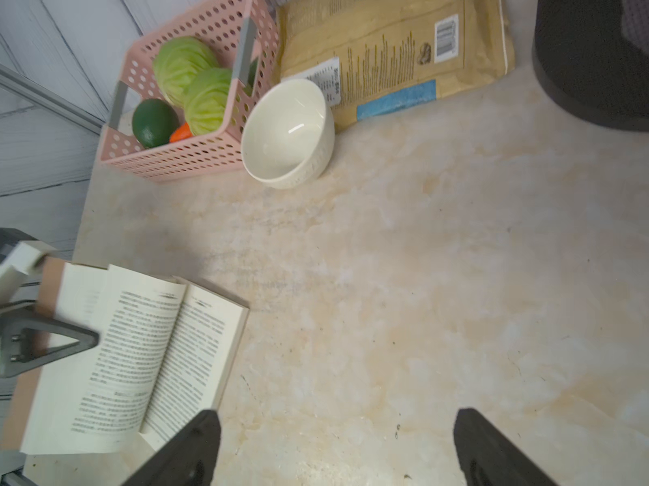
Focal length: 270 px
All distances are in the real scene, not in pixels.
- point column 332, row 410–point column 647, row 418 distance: 9 inches
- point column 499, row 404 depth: 8 inches
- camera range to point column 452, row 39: 11 inches
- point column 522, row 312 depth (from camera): 8 inches
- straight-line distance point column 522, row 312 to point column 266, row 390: 11 inches
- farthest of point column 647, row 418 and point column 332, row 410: point column 332, row 410
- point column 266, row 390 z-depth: 12 inches
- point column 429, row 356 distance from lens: 9 inches
